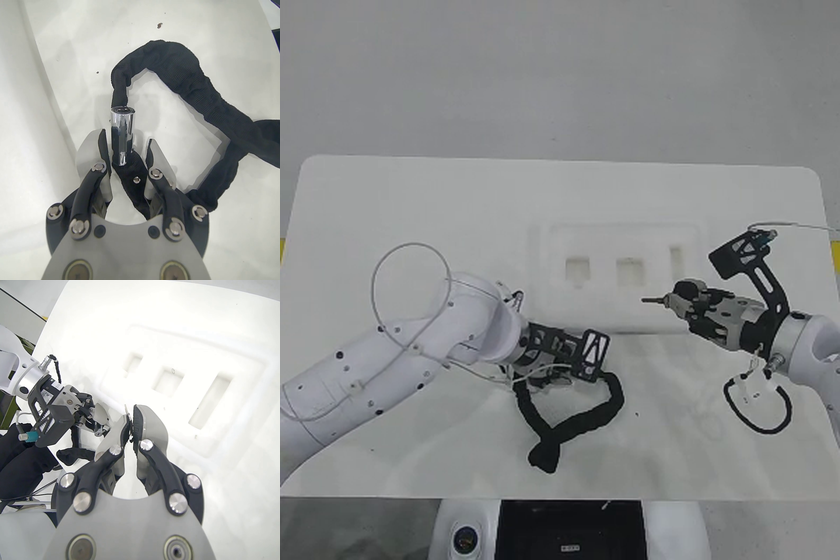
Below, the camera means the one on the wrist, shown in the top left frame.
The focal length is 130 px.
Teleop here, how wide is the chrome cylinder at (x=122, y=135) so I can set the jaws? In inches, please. 0.7 inches
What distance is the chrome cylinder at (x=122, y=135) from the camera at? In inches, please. 3.9 inches
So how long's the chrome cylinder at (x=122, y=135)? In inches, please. 2.0 inches
